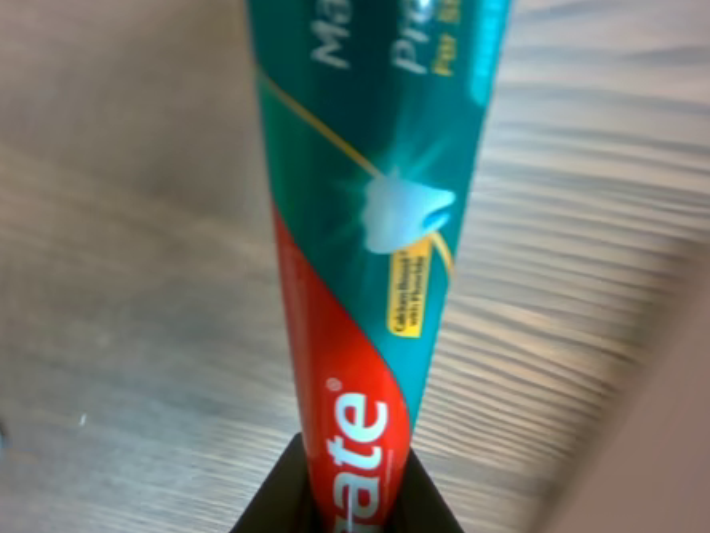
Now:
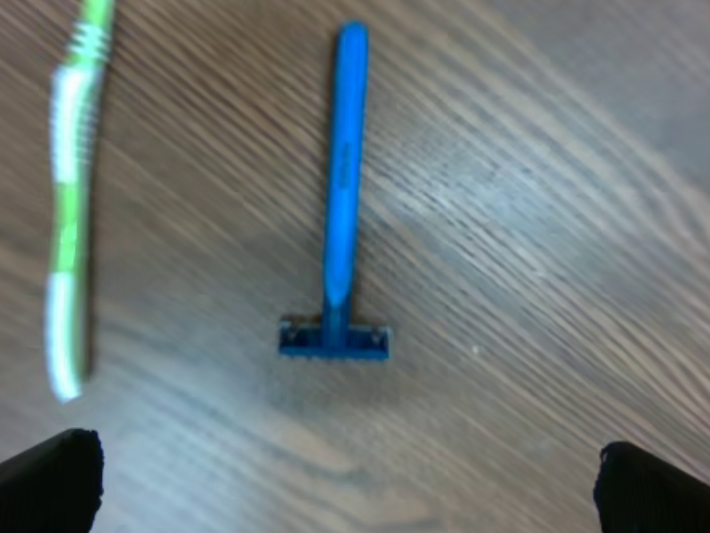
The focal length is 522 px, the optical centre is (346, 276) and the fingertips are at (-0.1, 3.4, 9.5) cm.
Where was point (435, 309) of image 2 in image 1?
[32, 396]
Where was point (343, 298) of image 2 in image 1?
out of view
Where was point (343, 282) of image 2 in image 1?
out of view
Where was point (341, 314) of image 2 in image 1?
out of view
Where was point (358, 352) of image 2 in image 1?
out of view
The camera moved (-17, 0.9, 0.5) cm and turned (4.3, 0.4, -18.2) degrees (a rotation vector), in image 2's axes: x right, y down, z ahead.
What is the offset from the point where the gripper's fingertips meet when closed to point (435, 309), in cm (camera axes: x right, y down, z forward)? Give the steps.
Match in image 1: (32, 396)
Lens distortion: small
With the camera's turn undone = (32, 396) rotated by (-4.3, -0.4, 18.2) degrees = (-5, 330)
Disparity in x = -5 - 435 = -440 px
Pixels from centre = -5 - 346 = -351 px
Depth = (focal length * move right - pixels from centre * move ahead) / disparity = (522 * (-17) - (-351) * 0.5) / (-440) = (-8874 - (-175.5)) / (-440) = -8698.5 / (-440) = 19.8 cm
Right of the camera = (x - centre x) * depth / focal length = (435 - 346) * 19.8 / 522 = 3.4 cm
Down from the camera = (y - centre y) * depth / focal length = (309 - 276) * 19.8 / 522 = 1.3 cm
From the fingertips = (right, down, depth) - fingertips = (3.4, 1.3, 19.8) - (-0.1, 3.4, 9.5) = (3.5, -2.1, 10.3) cm
Is that point where the fingertips would close? no
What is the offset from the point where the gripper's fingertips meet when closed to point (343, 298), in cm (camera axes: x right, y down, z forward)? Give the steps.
Match in image 1: out of view, so can't triangulate
Estimated depth: about 17.6 cm
Right of the camera = (x - centre x) * depth / focal length = (343 - 346) * 17.6 / 522 = -0.1 cm
Down from the camera = (y - centre y) * depth / focal length = (298 - 276) * 17.6 / 522 = 0.7 cm
From the fingertips = (right, down, depth) - fingertips = (-0.1, 0.7, 17.6) - (-0.1, 3.4, 9.5) = (0.0, -2.7, 8.1) cm
Is that point where the fingertips would close? no
